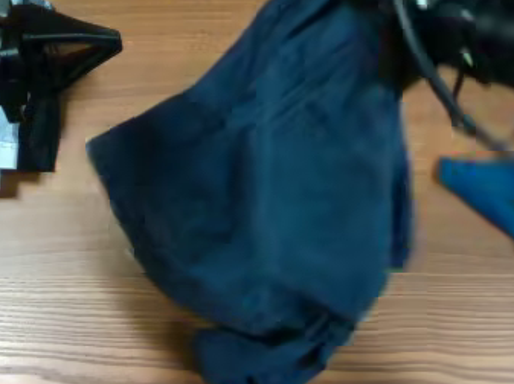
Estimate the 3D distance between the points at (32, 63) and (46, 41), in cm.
2.2
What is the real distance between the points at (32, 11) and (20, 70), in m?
0.061
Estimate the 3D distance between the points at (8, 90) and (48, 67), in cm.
4.1
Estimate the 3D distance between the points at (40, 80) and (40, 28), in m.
0.044
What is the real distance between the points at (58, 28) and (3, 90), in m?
0.068
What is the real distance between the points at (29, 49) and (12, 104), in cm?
4.8
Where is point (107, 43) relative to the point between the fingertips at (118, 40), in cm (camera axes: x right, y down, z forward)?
-0.8, 0.4, -0.5
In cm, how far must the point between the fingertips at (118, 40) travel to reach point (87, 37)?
2.8
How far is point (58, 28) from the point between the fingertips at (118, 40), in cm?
5.1
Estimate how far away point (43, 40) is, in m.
0.557
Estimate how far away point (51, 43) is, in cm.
56.2
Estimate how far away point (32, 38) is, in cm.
55.1
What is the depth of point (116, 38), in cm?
58.5
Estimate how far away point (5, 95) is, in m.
0.554
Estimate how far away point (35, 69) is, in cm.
57.2
